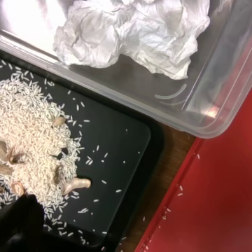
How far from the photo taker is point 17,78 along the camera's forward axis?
0.847 feet

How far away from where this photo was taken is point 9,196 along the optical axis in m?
0.27

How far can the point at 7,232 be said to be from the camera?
0.08m

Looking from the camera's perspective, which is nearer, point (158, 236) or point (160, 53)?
point (160, 53)

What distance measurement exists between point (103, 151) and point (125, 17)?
0.472 ft

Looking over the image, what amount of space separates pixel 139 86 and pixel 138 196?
12.9cm

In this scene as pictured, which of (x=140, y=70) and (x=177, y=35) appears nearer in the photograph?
(x=177, y=35)

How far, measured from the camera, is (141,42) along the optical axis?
8.85 inches

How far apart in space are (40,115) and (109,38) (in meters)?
0.12

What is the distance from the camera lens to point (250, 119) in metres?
0.26

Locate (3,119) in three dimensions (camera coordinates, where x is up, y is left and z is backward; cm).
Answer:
(0.7, 13.1, -26.2)

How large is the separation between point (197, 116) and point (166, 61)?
0.07 m

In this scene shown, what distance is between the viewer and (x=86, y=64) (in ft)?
0.69

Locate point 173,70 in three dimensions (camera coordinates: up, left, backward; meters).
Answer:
(0.058, -0.051, -0.237)

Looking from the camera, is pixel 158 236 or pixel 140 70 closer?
pixel 140 70

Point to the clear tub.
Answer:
(234, 77)

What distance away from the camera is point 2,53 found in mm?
255

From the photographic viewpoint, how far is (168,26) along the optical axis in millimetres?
220
